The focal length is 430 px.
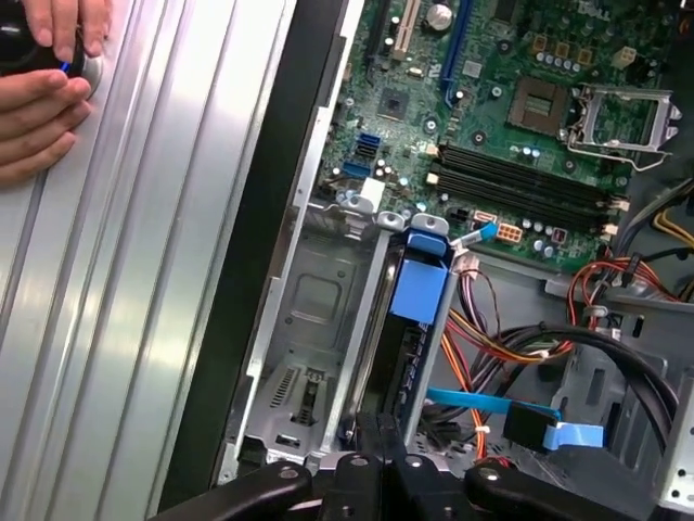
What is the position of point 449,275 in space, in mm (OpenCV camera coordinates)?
(49, 4, 205)

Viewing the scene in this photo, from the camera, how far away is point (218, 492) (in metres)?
0.092

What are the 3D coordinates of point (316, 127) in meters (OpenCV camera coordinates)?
(-0.013, -0.060, 0.185)

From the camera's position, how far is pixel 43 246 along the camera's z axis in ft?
1.148

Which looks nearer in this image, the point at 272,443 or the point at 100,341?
the point at 272,443

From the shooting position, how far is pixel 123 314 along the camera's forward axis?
1.160 ft

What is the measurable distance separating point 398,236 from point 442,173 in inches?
5.84

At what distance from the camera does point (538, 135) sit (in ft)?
1.099

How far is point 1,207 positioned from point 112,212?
9.0 cm

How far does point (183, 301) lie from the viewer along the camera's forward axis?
13.93 inches

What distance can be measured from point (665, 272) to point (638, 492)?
184mm

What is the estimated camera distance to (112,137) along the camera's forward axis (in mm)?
350

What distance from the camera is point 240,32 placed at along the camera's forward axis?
350 mm

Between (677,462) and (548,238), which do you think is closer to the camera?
(677,462)

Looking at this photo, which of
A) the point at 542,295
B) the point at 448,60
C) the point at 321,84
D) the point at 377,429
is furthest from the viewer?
the point at 542,295

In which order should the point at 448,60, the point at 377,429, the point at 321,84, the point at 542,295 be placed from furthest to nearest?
the point at 542,295 → the point at 448,60 → the point at 321,84 → the point at 377,429

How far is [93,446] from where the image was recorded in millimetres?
356

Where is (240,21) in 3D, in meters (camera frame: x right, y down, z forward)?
(-0.088, -0.201, 0.349)

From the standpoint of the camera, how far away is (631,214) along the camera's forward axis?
1.130 ft

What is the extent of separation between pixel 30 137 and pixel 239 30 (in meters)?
0.180

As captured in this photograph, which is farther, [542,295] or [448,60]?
[542,295]

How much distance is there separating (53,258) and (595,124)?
1.482ft

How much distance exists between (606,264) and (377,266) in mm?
207
